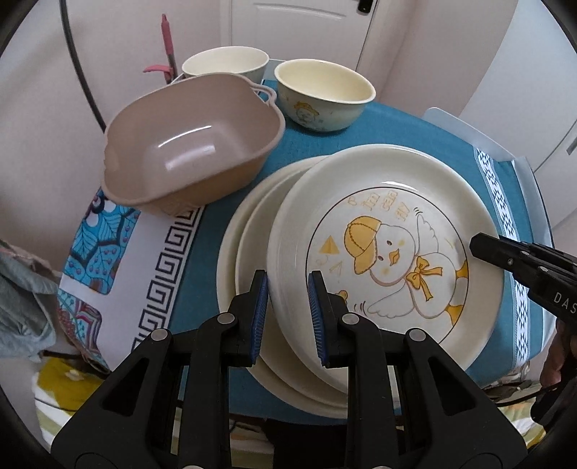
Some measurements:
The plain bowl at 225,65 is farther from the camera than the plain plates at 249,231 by 112 mm.
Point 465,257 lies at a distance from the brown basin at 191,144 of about 263 mm.
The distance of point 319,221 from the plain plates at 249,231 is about 44 mm.
